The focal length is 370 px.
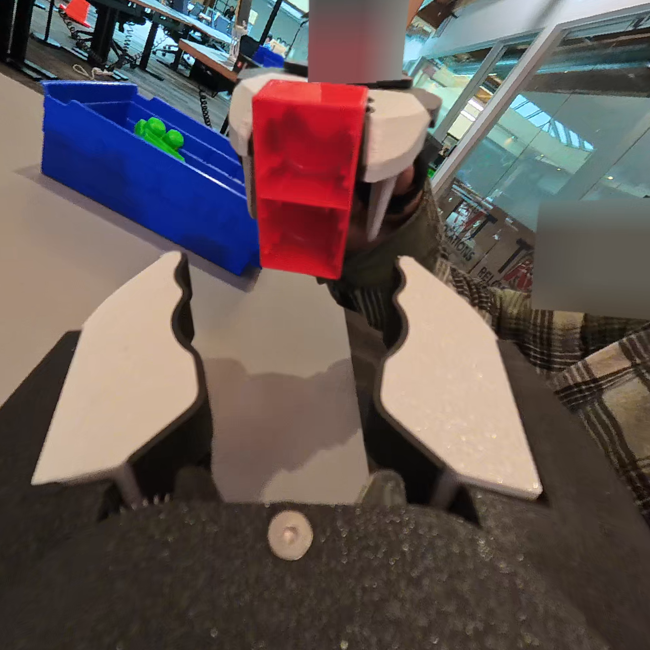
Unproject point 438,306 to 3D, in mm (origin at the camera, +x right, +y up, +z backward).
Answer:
(30, 6, -102)

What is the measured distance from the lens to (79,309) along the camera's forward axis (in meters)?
0.29

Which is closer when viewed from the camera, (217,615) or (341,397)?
(217,615)

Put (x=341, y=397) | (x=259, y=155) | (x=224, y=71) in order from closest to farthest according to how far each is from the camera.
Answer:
(x=259, y=155) < (x=341, y=397) < (x=224, y=71)

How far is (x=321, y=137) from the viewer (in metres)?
0.10

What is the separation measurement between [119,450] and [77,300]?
0.29 meters

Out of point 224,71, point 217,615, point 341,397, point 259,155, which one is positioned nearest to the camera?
point 217,615

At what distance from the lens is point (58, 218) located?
34.9cm

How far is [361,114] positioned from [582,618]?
0.10 metres

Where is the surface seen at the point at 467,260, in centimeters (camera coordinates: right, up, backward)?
(136.3, 65.7, -363.8)

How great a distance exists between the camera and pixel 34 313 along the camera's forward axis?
0.26 m

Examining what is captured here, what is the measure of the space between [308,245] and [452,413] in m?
0.08

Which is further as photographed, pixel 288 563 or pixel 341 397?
pixel 341 397

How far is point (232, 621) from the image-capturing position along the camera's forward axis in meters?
0.05

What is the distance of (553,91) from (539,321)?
14.770 feet

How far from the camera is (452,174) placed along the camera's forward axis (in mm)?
3928

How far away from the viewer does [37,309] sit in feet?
0.88

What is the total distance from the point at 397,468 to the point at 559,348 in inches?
14.70

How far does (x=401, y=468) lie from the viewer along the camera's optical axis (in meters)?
0.07

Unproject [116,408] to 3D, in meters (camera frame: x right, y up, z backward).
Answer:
(-0.040, -0.016, -0.069)

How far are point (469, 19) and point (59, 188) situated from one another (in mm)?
6310

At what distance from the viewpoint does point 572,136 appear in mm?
3433
